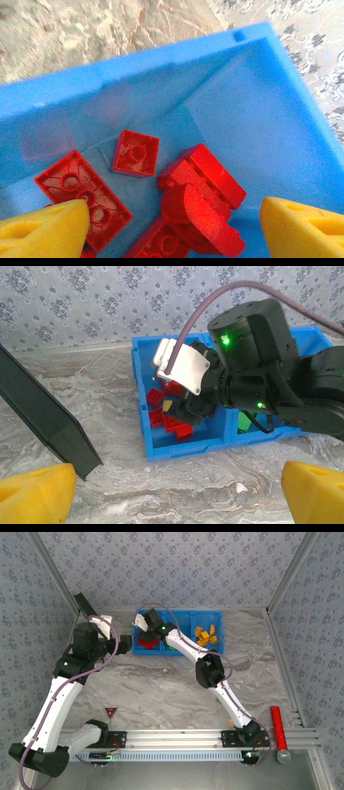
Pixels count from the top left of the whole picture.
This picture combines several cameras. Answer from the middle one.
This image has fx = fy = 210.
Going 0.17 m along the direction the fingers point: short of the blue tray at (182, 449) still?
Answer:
yep
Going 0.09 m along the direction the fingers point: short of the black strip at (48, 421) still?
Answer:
yep
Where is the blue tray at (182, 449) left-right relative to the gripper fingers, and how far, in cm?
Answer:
1.1 cm right
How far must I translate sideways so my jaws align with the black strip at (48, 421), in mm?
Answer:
153 mm left
